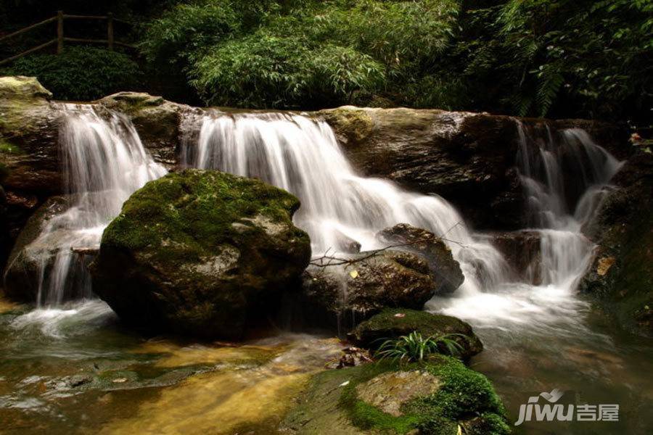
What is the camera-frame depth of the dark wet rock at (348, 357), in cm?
357.8
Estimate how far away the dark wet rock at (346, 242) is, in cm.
585.9
